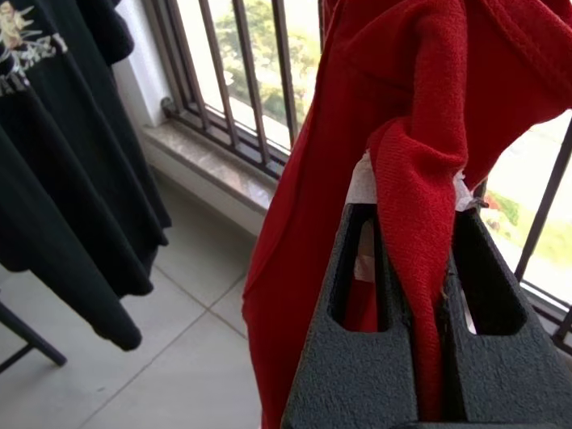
depth order pixel <51, 92> vs pixel <159, 356> - farther: pixel <159, 356>
measured depth of pixel <210, 128>: 1.70 m
pixel <566, 160> camera distance: 0.88 m
distance pixel <75, 367> to pixel <210, 128>: 0.79 m
